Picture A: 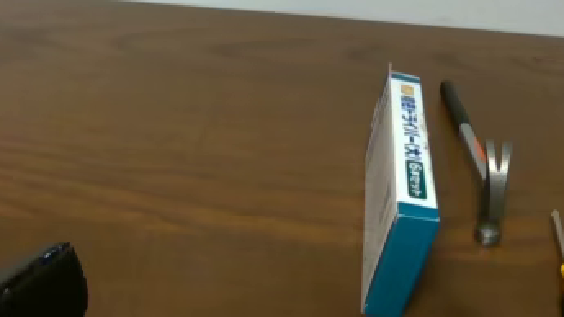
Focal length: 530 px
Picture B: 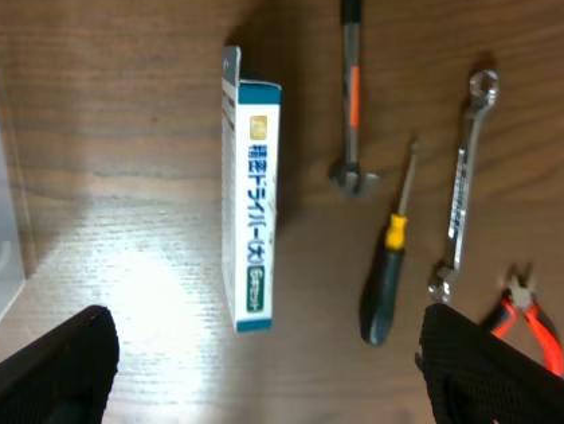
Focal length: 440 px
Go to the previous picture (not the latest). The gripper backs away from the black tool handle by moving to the left.
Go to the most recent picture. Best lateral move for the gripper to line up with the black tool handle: right.
